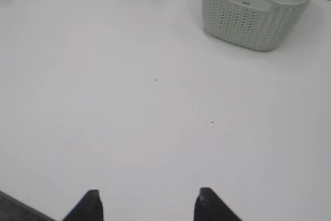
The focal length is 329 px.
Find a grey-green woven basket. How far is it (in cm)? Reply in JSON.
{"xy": [255, 11], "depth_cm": 45.1}
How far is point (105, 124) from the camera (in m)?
0.42
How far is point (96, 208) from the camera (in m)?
0.10
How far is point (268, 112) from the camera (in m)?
0.44
